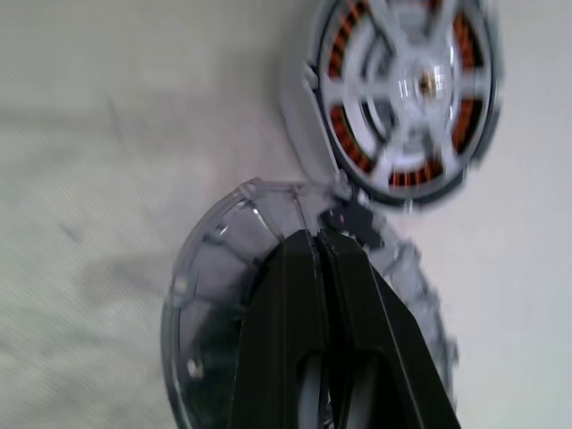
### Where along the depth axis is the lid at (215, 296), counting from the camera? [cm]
about 9.4 cm

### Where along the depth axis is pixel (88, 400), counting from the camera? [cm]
about 10.8 cm

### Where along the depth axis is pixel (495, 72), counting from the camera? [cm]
about 13.5 cm

